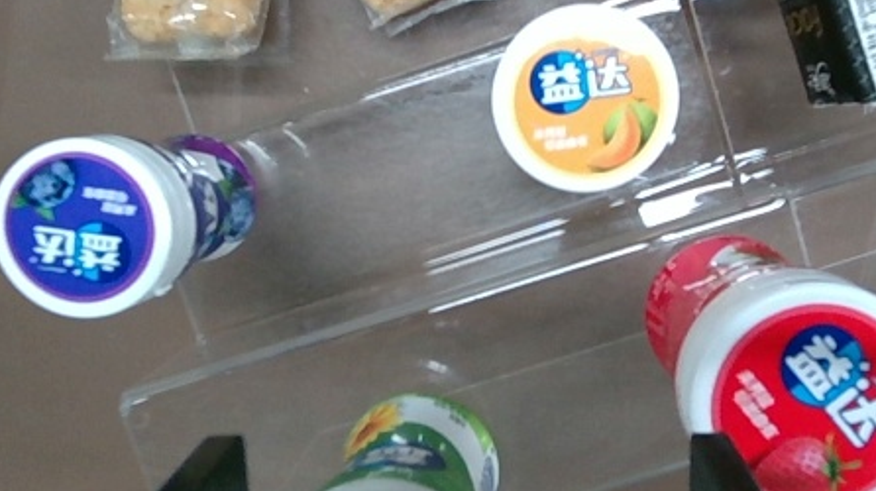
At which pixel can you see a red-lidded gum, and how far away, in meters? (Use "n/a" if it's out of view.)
<806, 381>, 0.162 m

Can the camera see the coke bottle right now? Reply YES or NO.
NO

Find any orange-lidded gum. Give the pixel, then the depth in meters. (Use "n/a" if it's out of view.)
<582, 97>, 0.219 m

